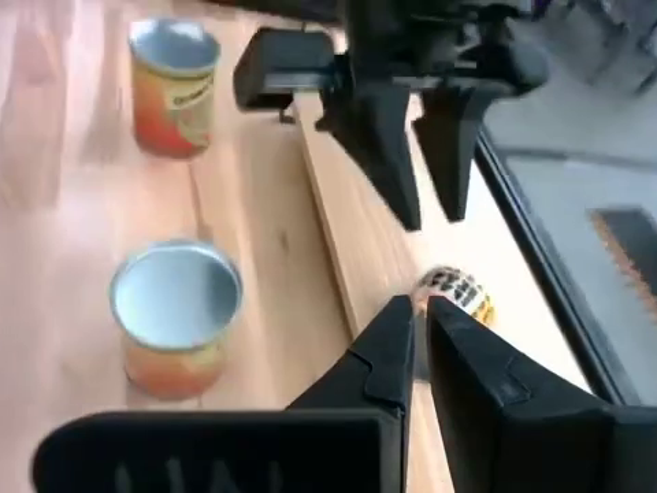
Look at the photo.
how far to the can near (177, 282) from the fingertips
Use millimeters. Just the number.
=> 189
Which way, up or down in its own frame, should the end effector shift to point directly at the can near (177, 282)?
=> down
